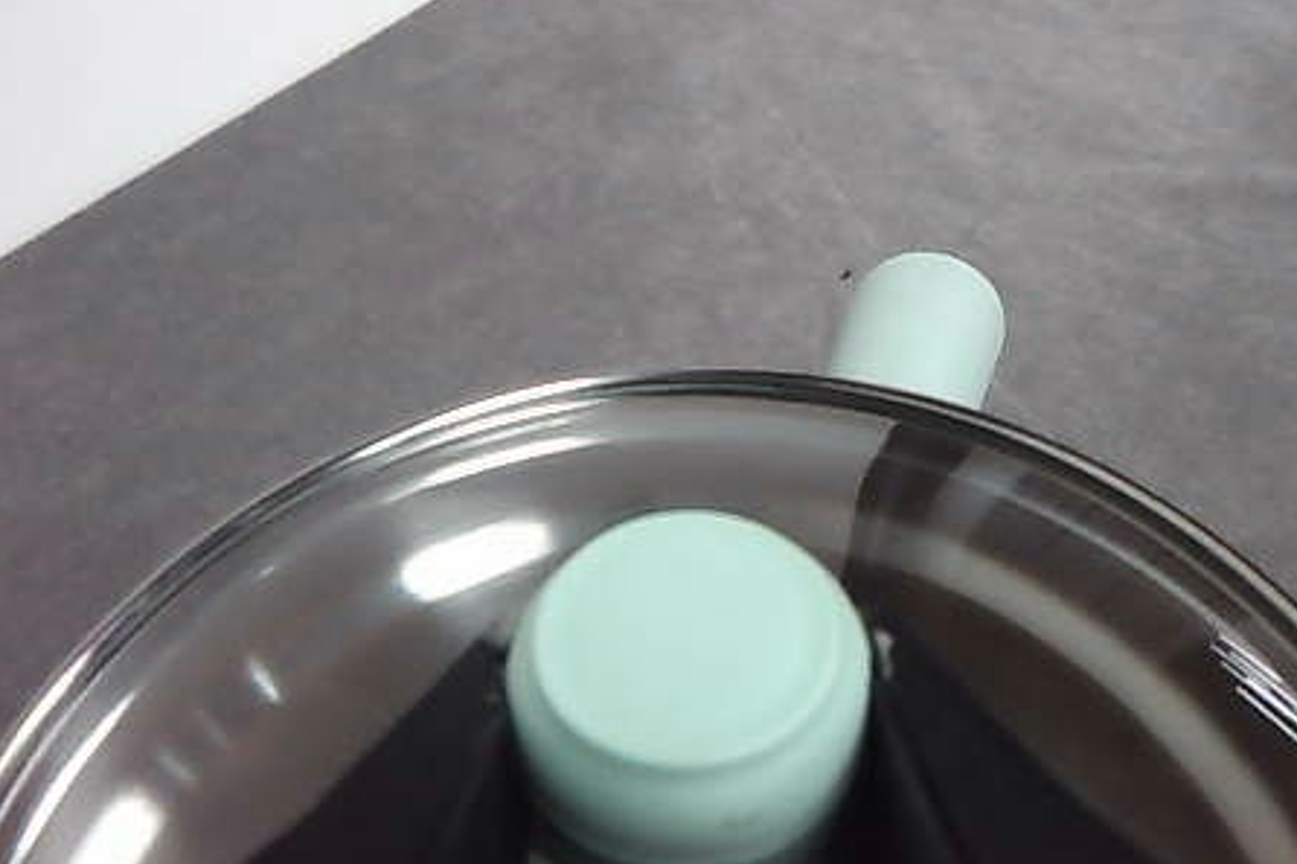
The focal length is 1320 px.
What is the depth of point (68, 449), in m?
0.41
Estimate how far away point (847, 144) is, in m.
0.53
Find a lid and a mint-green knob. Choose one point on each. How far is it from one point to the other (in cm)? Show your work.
Lid: pixel (1155, 673), depth ≈ 17.1 cm
Mint-green knob: pixel (690, 656), depth ≈ 10.7 cm
Difference in the image plane ≈ 6.3 cm
Depth difference = 17.1 − 10.7 = 6.4 cm
Distance = √(difference in the image plane² + depth difference²) = √(6.3² + 6.4²) = 9.0 cm
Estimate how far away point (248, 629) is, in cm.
17.2
